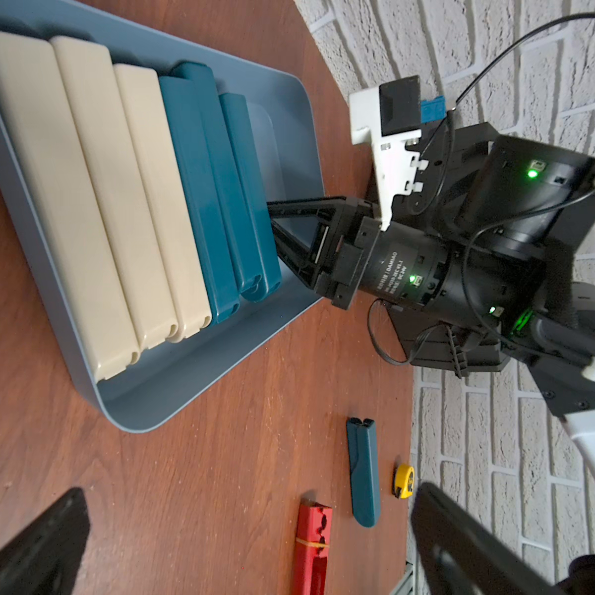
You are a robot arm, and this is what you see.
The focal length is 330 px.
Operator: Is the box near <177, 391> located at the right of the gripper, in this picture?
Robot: Nope.
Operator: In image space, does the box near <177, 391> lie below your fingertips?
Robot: Nope.
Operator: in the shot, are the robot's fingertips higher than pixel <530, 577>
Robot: Yep.
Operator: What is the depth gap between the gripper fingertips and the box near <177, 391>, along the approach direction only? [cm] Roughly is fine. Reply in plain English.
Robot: The forward distance from the fingertips along the gripper's axis to the box near <177, 391> is 9 centimeters.
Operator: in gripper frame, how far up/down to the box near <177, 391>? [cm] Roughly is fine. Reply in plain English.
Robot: The gripper's vertical error to the box near <177, 391>, expressed in its own frame, is 4 centimeters down.
